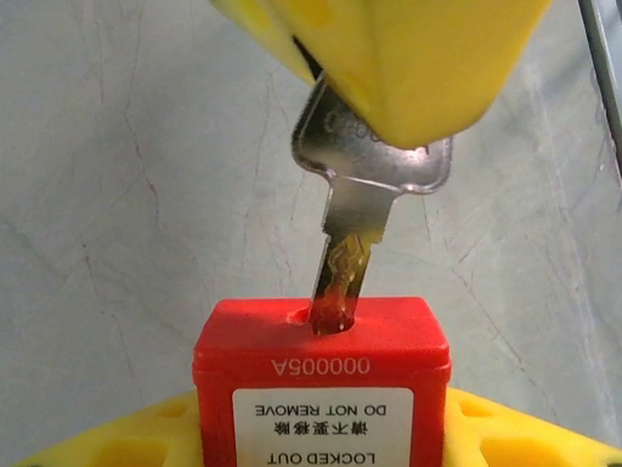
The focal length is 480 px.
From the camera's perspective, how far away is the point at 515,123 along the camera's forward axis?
0.765 feet

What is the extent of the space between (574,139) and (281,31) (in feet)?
0.694

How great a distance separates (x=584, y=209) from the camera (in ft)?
0.734

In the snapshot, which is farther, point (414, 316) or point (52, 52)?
point (52, 52)

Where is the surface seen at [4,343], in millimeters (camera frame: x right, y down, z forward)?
(-173, 62, 270)

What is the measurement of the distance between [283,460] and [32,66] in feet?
0.979

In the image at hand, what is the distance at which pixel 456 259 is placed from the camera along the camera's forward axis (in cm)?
23.2

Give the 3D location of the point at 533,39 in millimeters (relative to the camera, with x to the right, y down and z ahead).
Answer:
(112, -97, 235)

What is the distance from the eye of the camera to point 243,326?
2.94 inches

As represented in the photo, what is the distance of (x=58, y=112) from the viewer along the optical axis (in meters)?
0.278

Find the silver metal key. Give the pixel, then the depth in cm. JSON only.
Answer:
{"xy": [360, 203], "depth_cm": 7.0}

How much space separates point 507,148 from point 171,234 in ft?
0.586

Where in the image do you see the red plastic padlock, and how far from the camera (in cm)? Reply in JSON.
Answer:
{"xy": [322, 363], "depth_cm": 6.6}

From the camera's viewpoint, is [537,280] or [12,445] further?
[12,445]

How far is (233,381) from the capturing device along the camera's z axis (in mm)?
67

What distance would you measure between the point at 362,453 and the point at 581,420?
0.194 meters

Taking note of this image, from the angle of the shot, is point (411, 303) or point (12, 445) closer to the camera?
point (411, 303)

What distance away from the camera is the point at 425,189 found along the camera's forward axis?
7.0cm

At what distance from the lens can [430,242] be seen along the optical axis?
235mm
